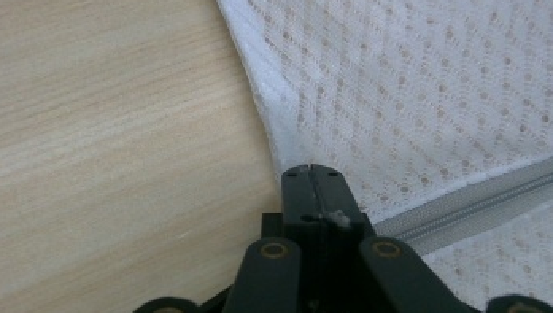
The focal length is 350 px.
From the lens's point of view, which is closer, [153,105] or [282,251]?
[282,251]

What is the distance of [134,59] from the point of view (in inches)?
4.42

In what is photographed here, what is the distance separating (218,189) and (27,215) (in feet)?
0.178

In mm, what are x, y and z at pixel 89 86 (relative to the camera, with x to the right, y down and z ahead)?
(-58, -22, 108)

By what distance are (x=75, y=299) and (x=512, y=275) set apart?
0.492ft

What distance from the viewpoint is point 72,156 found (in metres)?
0.103

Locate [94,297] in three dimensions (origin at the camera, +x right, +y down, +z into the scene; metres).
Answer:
(-0.052, 0.041, 0.098)

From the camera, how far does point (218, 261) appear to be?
106 millimetres

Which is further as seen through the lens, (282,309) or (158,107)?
(158,107)

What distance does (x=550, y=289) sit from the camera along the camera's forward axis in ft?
0.423

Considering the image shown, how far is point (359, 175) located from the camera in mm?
110

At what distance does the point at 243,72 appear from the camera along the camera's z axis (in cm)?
12.0

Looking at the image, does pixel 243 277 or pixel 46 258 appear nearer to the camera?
pixel 243 277

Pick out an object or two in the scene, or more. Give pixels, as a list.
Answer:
- grey zipper [502, 194]

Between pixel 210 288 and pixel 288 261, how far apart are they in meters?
0.050

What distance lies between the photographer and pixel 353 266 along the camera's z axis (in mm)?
73

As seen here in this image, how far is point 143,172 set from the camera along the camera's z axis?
10.6cm

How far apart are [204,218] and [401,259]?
0.063 metres
